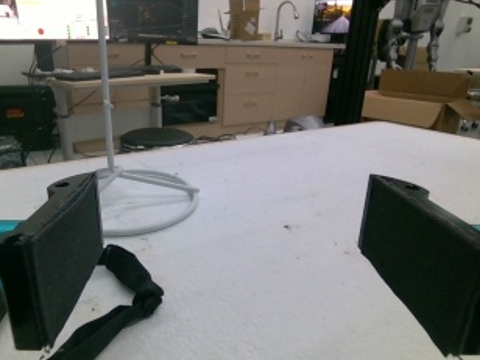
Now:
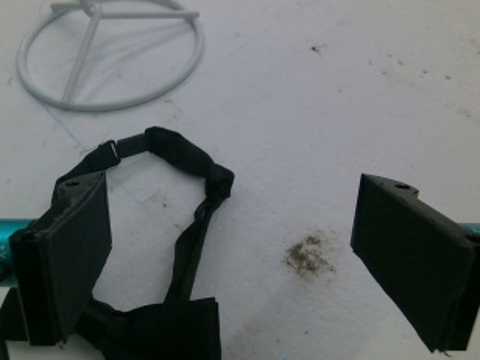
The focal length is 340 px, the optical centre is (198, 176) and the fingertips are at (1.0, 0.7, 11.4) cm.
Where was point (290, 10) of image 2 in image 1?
[276, 200]
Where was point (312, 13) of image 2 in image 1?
[294, 205]
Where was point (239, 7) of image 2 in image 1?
[234, 192]
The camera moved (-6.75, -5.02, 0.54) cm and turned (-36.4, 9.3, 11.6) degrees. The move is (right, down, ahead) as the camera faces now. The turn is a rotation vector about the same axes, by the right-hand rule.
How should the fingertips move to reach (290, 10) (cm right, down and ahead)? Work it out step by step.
In image 1: (276, 200)
Lens distortion: small
With the camera's turn undone = (276, 200) rotated by (36.4, -9.3, -11.6) degrees = (206, -50)
Disparity in x = 206 − 290 = -84 px
Pixels from centre = 206 − 198 = 8 px
Depth = (focal length × move right − pixels from centre × move ahead) / disparity = (340 × (-6.75) − 8 × 0.54) / (-84) = (-2295 − 4.32) / (-84) = -2299.32 / (-84) = 27.4 cm
Right of the camera = (x − centre x) × depth / focal length = (290 − 198) × 27.4 / 340 = 7.4 cm
Down from the camera = (y − centre y) × depth / focal length = (10 − 176) × 27.4 / 340 = -13.4 cm
From the fingertips = (right, down, depth) − fingertips = (7.4, -13.4, 27.4) − (1.0, 0.7, 11.4) = (6.4, -14.1, 16.0) cm
Between the fingers? no
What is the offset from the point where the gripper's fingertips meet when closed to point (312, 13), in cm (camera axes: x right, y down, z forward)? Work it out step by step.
In image 1: (294, 205)
Lens distortion: small
With the camera's turn undone = (294, 205) rotated by (36.4, -9.3, -11.6) degrees = (227, -47)
Disparity in x = 227 − 312 = -85 px
Pixels from centre = 227 − 198 = 29 px
Depth = (focal length × move right − pixels from centre × move ahead) / disparity = (340 × (-6.75) − 29 × 0.54) / (-85) = (-2295 − 15.66) / (-85) = -2310.66 / (-85) = 27.2 cm
Right of the camera ≈ 9.3 cm
Down from the camera ≈ -13.2 cm
From the fingertips = (right, down, depth) − fingertips = (9.3, -13.2, 27.2) − (1.0, 0.7, 11.4) = (8.3, -13.9, 15.8) cm
Between the fingers? no
